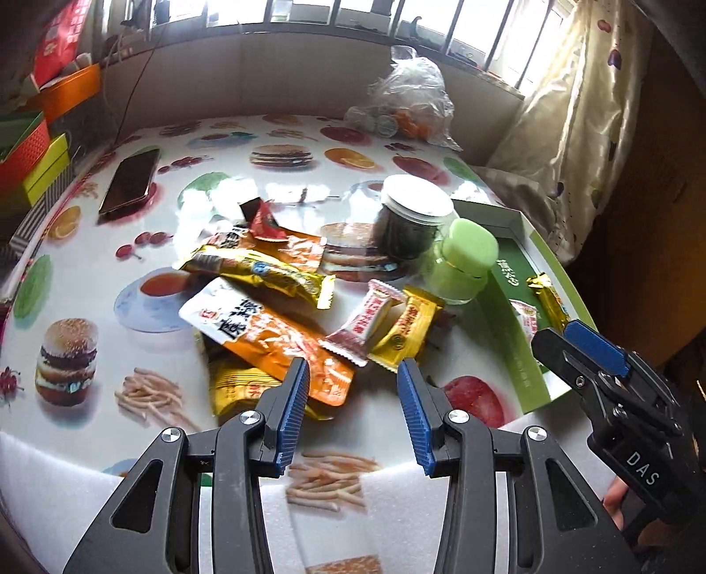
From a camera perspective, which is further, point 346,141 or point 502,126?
point 502,126

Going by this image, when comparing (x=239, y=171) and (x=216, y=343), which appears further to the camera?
(x=239, y=171)

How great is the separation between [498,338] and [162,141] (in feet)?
1.976

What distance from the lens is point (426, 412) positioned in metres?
0.081

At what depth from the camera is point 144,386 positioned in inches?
5.73

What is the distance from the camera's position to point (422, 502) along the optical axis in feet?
0.444

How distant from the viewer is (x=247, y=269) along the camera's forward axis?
19.5 centimetres

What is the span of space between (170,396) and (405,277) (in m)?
0.222

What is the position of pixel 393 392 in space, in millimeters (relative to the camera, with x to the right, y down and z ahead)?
(31, 69, 185)

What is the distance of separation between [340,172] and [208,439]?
1.165 ft

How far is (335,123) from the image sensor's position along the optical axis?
0.477 m

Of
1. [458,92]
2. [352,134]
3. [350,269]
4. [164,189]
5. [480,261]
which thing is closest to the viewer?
[480,261]

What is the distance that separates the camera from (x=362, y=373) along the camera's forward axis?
190mm

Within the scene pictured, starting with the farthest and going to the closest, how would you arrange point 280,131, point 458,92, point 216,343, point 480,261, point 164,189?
point 458,92 > point 280,131 > point 164,189 > point 480,261 > point 216,343

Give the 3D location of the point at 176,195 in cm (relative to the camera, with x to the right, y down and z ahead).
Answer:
(-21.2, -12.3, 26.4)

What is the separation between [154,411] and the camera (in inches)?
5.44

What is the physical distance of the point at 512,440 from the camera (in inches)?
2.64

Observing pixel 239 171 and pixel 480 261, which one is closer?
pixel 480 261

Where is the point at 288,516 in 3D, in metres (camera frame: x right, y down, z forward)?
(-0.037, 0.132, 0.121)

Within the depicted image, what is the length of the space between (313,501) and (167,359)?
140mm

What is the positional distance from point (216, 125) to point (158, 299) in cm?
41.8

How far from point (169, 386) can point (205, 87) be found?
593 mm

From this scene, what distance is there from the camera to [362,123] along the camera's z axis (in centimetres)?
46.2
